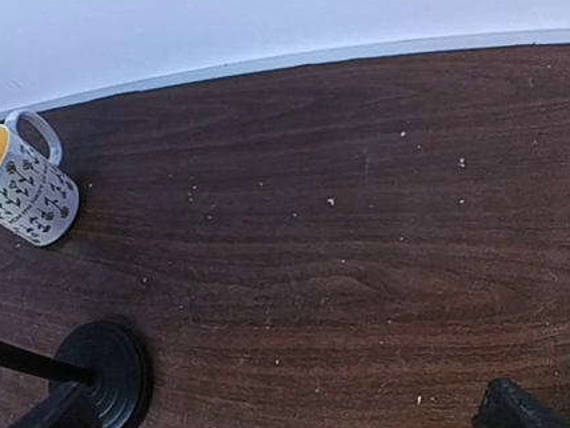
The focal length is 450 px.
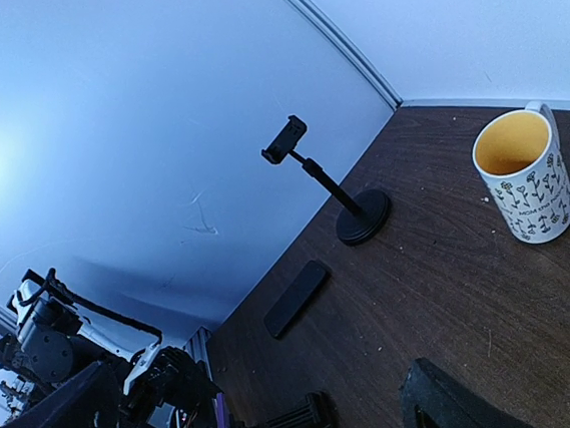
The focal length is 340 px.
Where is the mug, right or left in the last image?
right

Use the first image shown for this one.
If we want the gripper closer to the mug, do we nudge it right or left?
left

